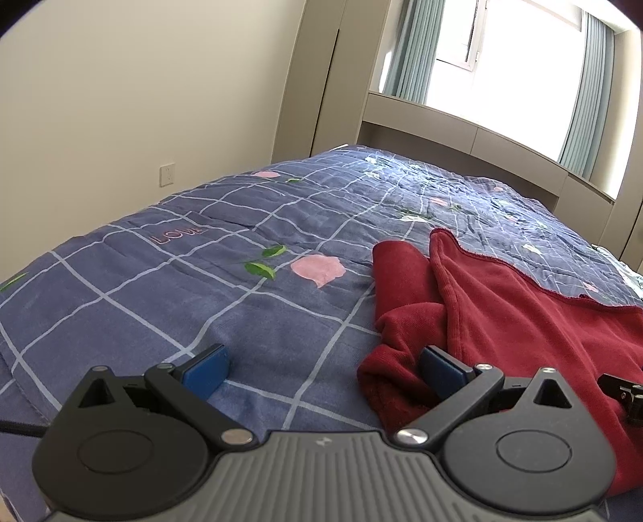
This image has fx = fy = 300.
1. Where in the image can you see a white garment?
no white garment visible
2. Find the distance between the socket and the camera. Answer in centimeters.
105.7
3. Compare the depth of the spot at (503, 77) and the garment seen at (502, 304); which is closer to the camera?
garment seen at (502, 304)
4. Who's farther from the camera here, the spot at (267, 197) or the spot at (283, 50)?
spot at (283, 50)
